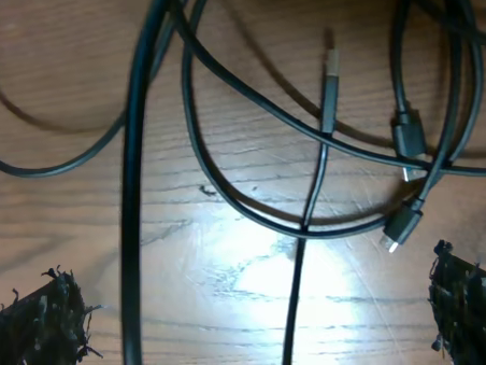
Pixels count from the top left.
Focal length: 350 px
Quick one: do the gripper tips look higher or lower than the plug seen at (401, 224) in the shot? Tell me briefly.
In the shot, the gripper tips appear lower than the plug seen at (401, 224).
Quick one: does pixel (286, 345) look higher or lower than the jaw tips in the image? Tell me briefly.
Pixel (286, 345) is lower in the image.
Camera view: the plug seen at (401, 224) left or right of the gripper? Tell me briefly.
Right, no doubt.
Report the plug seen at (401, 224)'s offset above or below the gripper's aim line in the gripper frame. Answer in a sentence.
It's 2.9 cm down in the gripper's frame.
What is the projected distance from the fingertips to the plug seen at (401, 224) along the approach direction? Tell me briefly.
8.0 cm ahead.
